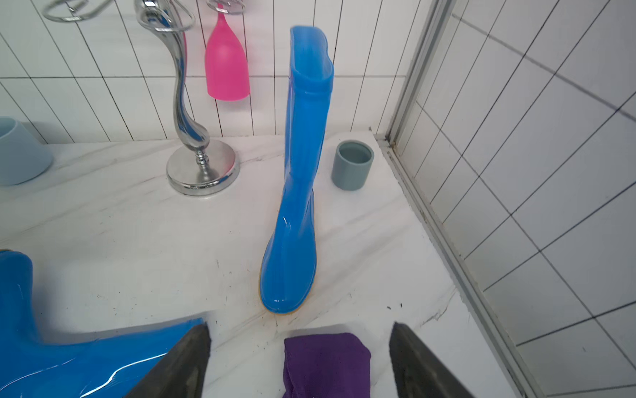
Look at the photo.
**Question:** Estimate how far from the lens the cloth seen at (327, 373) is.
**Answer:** 27.6 centimetres

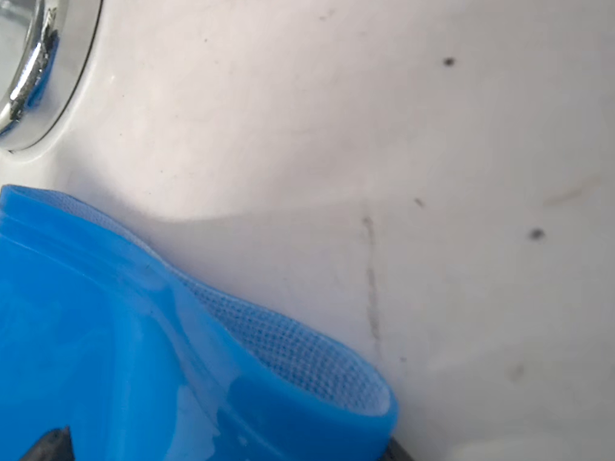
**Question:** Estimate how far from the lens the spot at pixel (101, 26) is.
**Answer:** 16.1 centimetres

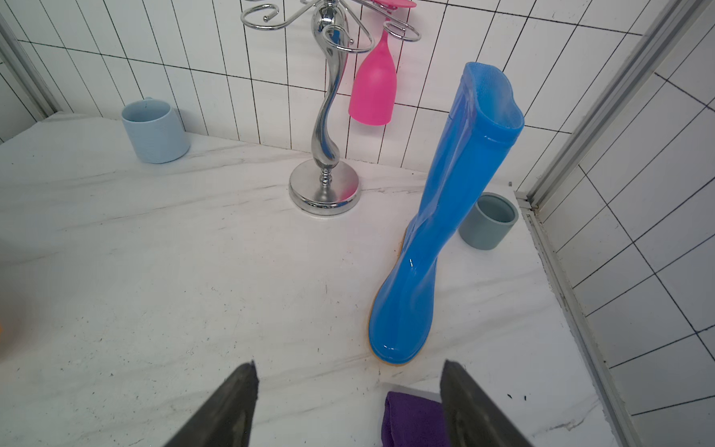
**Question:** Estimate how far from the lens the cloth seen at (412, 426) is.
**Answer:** 28.7 centimetres

